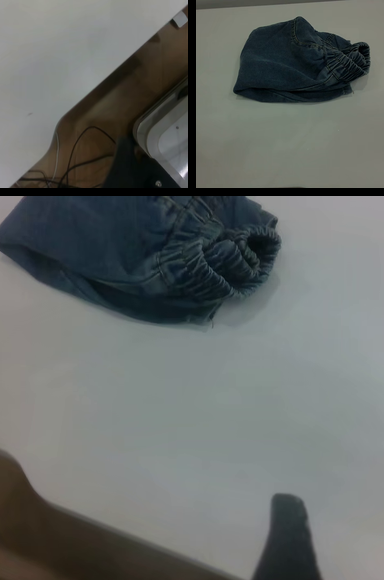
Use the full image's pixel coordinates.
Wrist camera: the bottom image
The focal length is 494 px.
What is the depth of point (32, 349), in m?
0.49
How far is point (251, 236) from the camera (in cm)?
47.5
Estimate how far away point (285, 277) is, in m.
0.54
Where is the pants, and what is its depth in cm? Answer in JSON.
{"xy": [106, 254], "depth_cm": 47.6}
